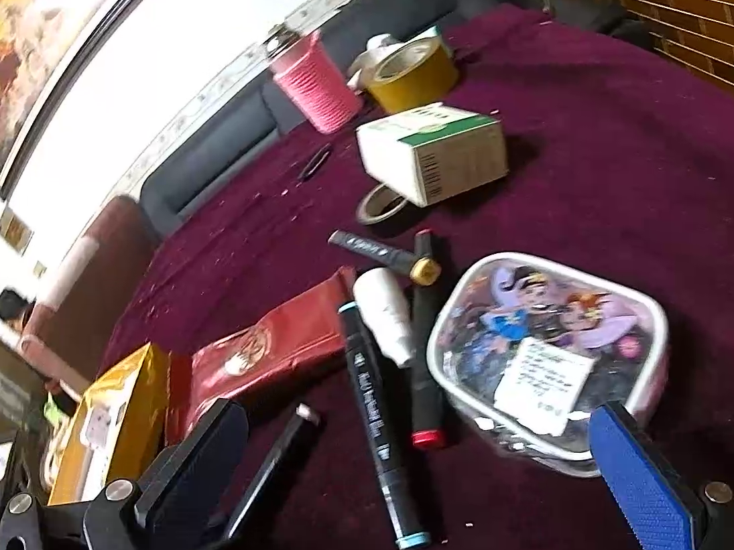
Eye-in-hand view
depth at the red packet seen at x=295, y=341 = 256mm
the white bottle width estimate = 25mm
estimated depth of the tape roll seen at x=417, y=72 = 425mm
